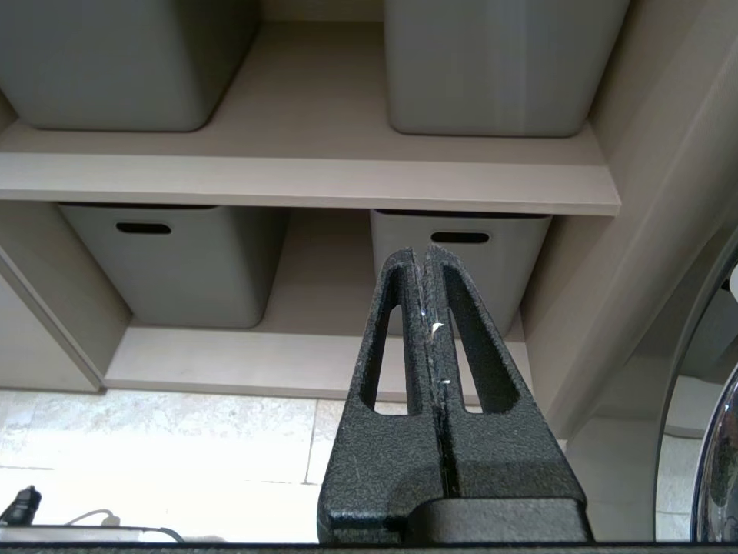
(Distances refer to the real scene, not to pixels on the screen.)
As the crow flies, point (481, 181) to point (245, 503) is 577 millimetres.
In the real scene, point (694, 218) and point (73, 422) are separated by 926 millimetres, point to point.
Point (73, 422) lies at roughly 828 millimetres from the camera.
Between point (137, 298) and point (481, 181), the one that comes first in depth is point (481, 181).
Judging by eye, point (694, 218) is 425 millimetres from the camera.
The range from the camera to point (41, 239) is 681 millimetres.
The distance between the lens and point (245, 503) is 740 millimetres.
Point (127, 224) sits 724 millimetres from the camera.
